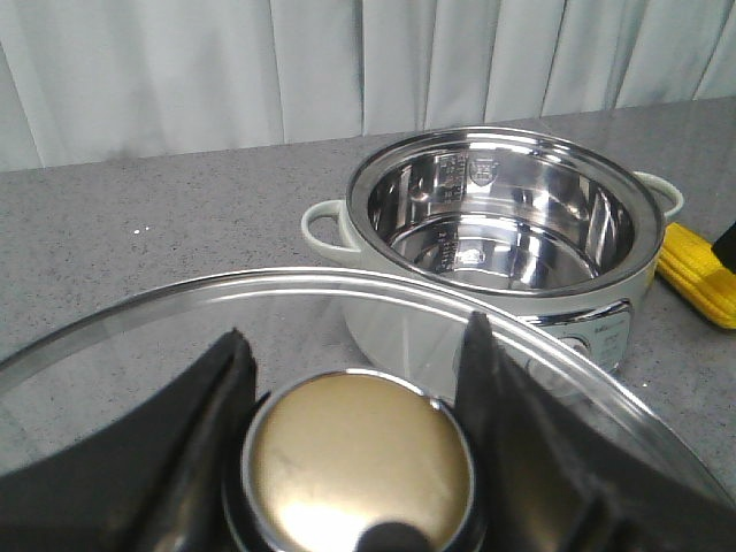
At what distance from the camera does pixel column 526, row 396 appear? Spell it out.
four inches

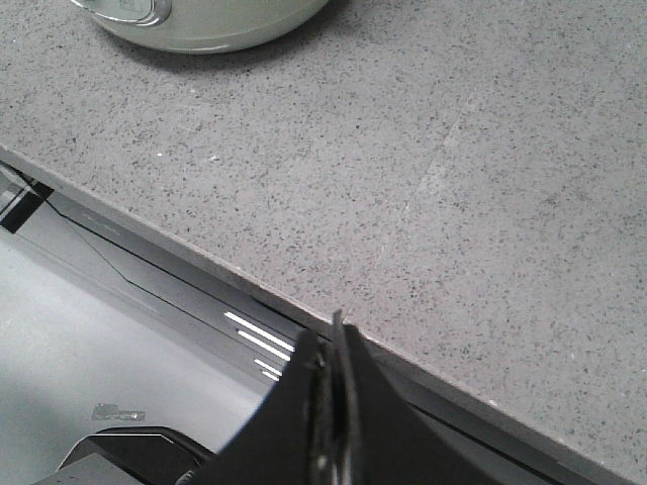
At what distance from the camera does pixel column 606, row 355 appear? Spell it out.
twelve inches

